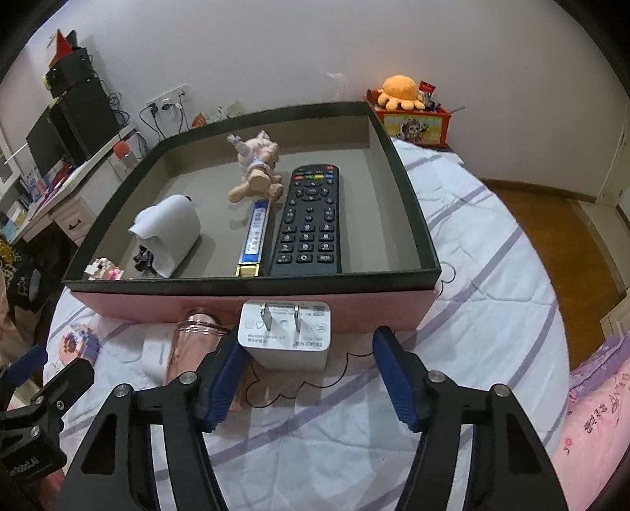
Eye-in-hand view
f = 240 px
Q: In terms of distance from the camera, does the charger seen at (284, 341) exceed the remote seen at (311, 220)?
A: nope
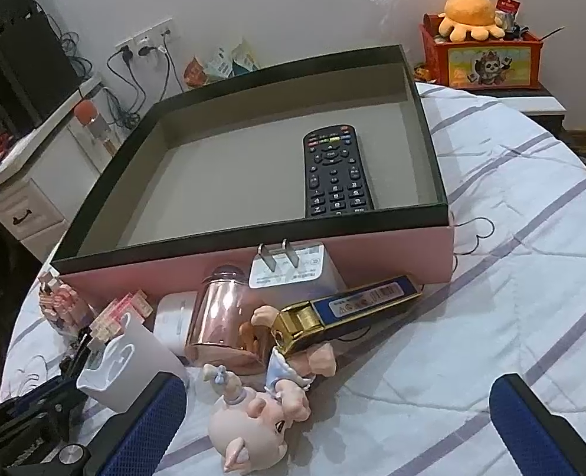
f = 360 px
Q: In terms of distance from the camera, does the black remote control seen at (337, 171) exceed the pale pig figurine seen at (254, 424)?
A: yep
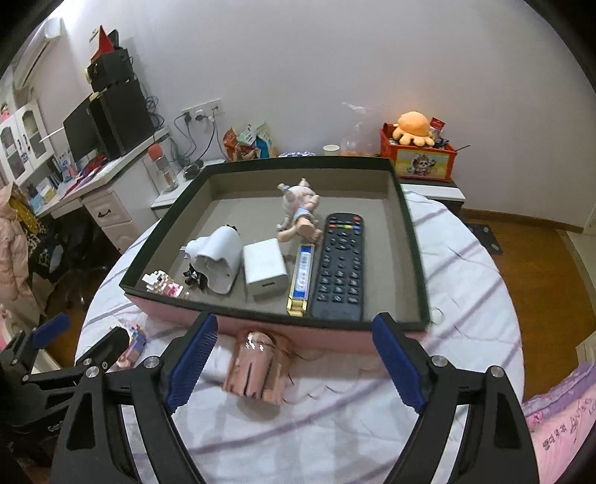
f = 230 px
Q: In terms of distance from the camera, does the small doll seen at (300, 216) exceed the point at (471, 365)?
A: yep
